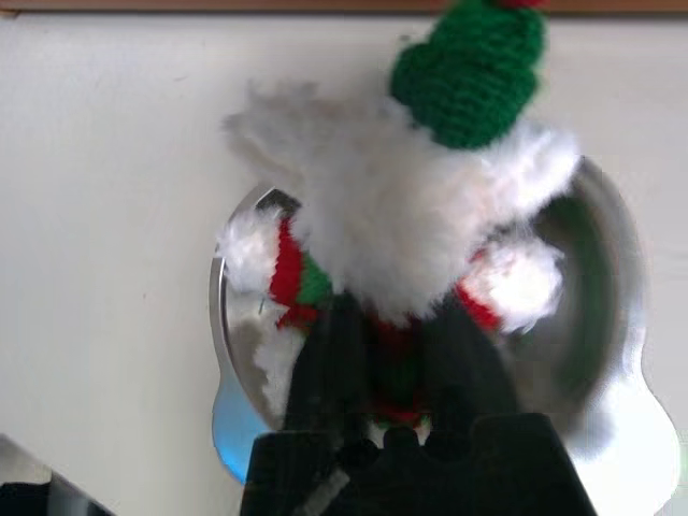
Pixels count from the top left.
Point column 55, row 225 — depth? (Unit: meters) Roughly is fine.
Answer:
0.24m
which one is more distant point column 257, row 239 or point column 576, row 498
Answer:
point column 257, row 239
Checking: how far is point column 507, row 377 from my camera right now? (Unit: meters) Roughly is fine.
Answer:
0.07m
